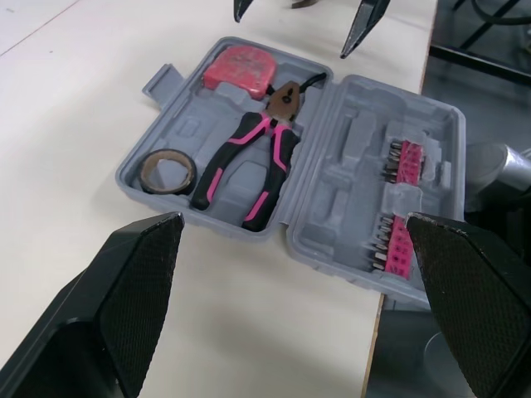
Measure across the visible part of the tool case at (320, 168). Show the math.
Actual size: about 24.9 cm
Edges: (160, 115), (462, 216)
Size in the image = sqrt((462 - 160)^2 + (216 - 115)^2) = 318 px
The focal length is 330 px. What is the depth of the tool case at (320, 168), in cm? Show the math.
Distance from the camera = focal length * actual size / size in the image = 330 * 24.9 / 318 = 25.8 cm
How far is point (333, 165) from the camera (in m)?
0.263
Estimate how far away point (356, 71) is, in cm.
34.8
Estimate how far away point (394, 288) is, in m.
0.202
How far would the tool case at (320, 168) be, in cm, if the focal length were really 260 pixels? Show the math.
Distance from the camera = focal length * actual size / size in the image = 260 * 24.9 / 318 = 20.4 cm
